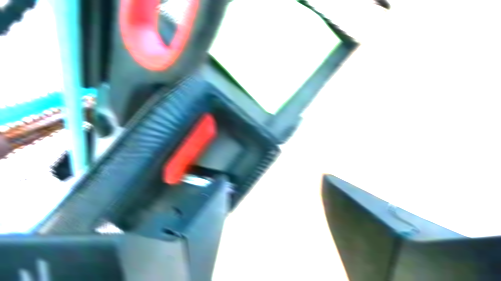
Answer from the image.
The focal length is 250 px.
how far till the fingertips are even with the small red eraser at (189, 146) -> about 5.6 cm
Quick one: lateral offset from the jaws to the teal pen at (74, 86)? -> left 7.5 cm
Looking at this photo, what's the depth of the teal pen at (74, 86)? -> about 9.2 cm
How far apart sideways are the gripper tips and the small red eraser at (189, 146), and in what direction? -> left 5.0 cm
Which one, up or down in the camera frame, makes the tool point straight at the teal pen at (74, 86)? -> up
